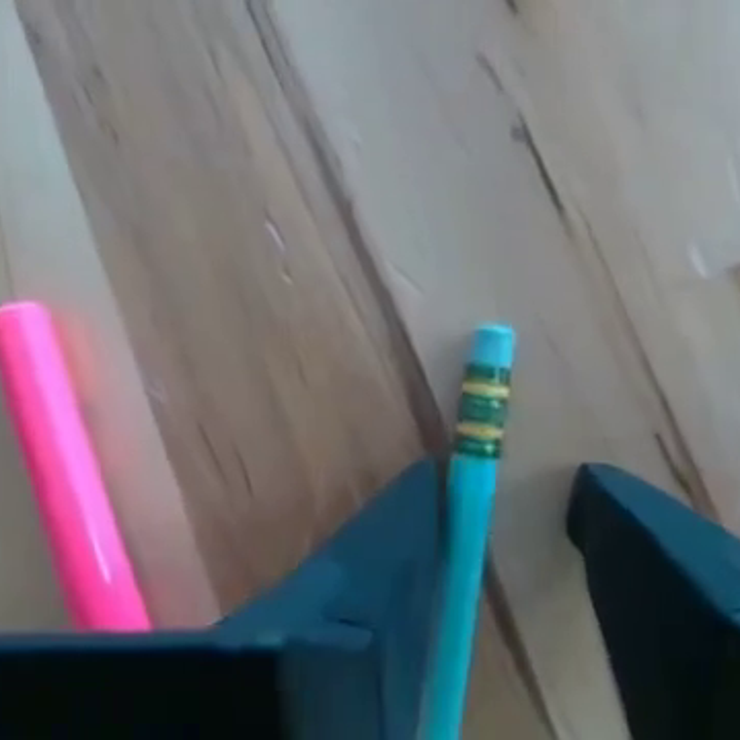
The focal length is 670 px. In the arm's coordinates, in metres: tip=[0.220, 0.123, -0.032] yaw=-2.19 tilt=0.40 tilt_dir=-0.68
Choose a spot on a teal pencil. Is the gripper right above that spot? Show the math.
Teal pencil: pixel (484, 401)
Where the gripper would land: (500, 487)
Error right in the image ≈ -0.004 m
Error up in the image ≈ 0.014 m
Image right, in the arm's axes = (cos(yaw), sin(yaw)) = (cos(-2.19), sin(-2.19)) = (-0.580, -0.814)
Image up, in the arm's axes = (-sin(yaw), cos(yaw)) = (0.814, -0.580)
Move = error right · image right + error up · image up = -0.004 · (-0.580, -0.814) + 0.014 · (0.814, -0.580) = (0.014, -0.005) m
New position = tip + move = (0.220, 0.123) + (0.014, -0.005) = (0.234, 0.118) m
Length of the move = √(0.014² + (-0.005)²) = 0.015 m
Lined up (within 0.02 m)? 0.015 < 0.02, so yes
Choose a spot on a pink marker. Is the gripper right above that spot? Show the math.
Pink marker: pixel (60, 473)
Where the gripper would land: (500, 487)
Error right in the image ≈ -0.062 m
Error up in the image ≈ 0.004 m
Image right, in the arm's axes = (cos(yaw), sin(yaw)) = (cos(-2.19), sin(-2.19)) = (-0.580, -0.814)
Image up, in the arm's axes = (-sin(yaw), cos(yaw)) = (0.814, -0.580)
Move = error right · image right + error up · image up = -0.062 · (-0.580, -0.814) + 0.004 · (0.814, -0.580) = (0.039, 0.048) m
New position = tip + move = (0.220, 0.123) + (0.039, 0.048) = (0.259, 0.171) m
Length of the move = √(0.039² + 0.048²) = 0.062 m
Lined up (within 0.02 m)? 0.062 ≥ 0.02, so no
